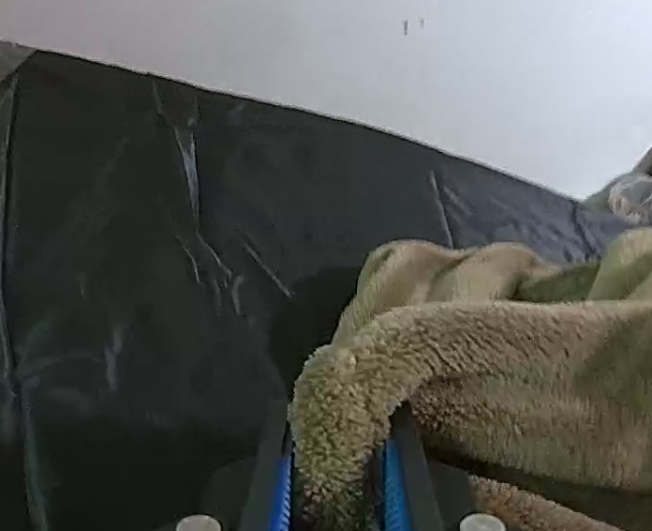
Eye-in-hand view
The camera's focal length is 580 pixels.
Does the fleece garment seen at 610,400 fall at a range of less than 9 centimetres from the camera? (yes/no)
No
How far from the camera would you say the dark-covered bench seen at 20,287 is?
Somewhere near 23.1 centimetres.
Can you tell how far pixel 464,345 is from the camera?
Around 13.2 centimetres.
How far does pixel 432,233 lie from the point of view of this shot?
Around 38.1 centimetres.
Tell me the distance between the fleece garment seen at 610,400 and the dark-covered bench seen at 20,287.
Somewhere around 23.5 centimetres.
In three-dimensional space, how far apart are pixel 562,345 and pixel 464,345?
2.9 centimetres
